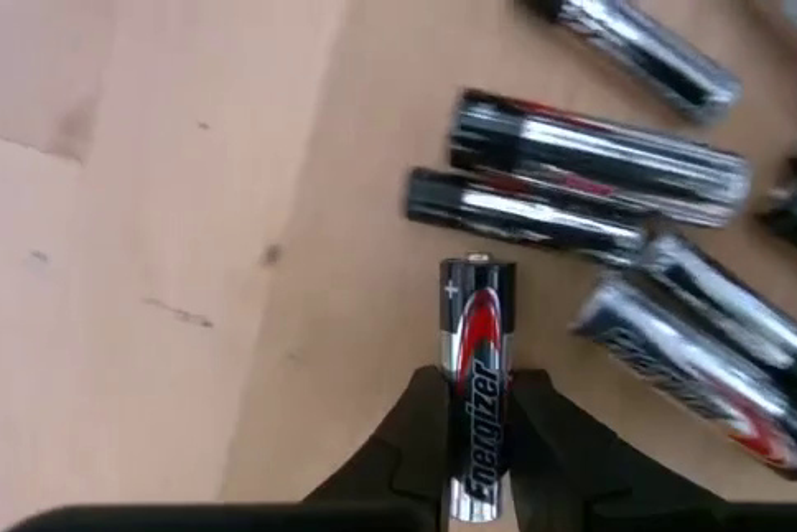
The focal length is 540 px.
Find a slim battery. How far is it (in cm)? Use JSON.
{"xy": [689, 364], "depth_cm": 8.7}
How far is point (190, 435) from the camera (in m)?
0.110
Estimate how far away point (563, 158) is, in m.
0.085
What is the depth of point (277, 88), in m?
0.095
